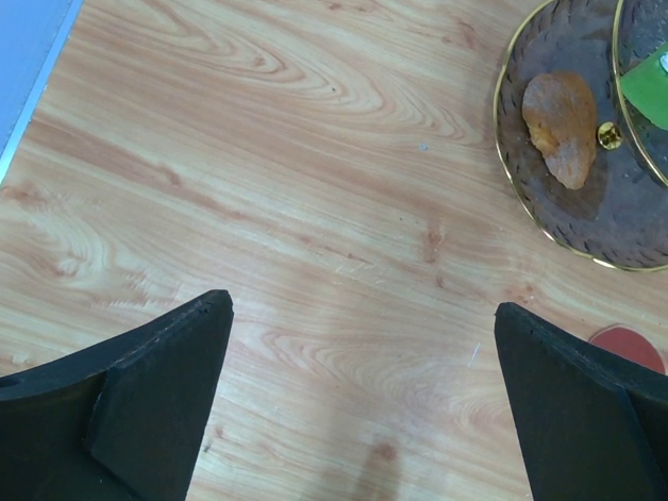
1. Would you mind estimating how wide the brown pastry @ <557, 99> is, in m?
roughly 0.056 meters
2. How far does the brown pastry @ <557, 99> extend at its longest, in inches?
I'd guess 3.5 inches.
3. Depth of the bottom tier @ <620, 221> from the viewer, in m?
0.399 meters, roughly.
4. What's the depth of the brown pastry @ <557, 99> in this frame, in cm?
I'd say 37.2 centimeters.
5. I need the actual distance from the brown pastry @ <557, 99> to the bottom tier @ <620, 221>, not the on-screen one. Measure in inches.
Approximately 4.8 inches.
